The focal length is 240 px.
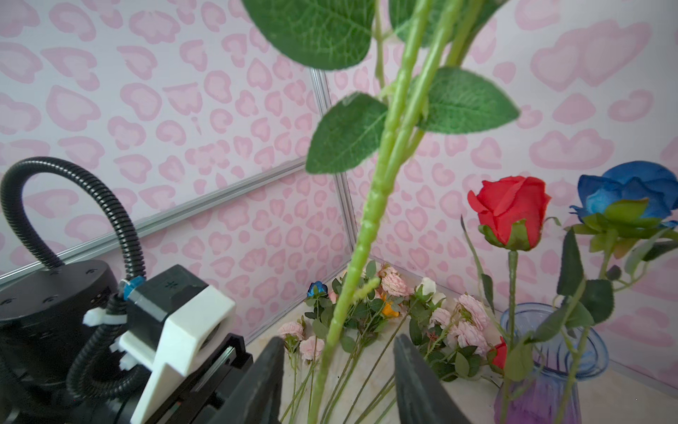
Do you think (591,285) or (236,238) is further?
(236,238)

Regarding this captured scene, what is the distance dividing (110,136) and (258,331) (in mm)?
613

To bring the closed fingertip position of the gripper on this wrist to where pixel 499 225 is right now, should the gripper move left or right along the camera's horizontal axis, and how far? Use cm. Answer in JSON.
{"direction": "right", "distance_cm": 13.4}

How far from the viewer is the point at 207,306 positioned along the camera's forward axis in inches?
5.08

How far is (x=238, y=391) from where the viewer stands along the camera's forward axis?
0.216ft

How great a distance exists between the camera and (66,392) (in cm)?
16.4

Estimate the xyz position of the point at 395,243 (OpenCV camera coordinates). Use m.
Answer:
(0.200, 0.099, 0.810)

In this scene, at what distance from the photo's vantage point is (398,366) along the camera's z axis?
0.076 metres

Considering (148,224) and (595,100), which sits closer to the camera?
(595,100)

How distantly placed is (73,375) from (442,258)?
707mm

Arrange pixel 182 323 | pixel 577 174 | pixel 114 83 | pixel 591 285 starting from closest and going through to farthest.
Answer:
pixel 182 323 < pixel 591 285 < pixel 577 174 < pixel 114 83

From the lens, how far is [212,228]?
2.147ft

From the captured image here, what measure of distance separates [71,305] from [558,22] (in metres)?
0.625

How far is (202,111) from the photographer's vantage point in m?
0.594

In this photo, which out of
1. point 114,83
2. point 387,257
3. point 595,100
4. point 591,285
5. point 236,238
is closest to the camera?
point 591,285

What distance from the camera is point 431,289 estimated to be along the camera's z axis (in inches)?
23.53

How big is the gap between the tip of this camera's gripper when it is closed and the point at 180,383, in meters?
0.137

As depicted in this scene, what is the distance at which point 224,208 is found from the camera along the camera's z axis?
26.17 inches

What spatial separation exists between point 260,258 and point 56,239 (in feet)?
1.430

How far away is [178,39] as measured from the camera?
1.785ft

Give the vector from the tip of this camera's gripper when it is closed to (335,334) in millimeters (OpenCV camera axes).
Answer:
(0, -3, 6)

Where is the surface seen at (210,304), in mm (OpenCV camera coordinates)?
(-70, 47, 131)

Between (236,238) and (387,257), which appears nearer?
(236,238)

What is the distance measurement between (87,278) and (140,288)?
8.4cm

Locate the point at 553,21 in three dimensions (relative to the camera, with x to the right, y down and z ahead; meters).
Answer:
(0.326, -0.271, 0.357)

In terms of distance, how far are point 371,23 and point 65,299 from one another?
0.713ft

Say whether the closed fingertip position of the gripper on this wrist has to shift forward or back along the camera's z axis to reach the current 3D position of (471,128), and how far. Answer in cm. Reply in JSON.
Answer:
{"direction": "back", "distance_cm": 3.1}
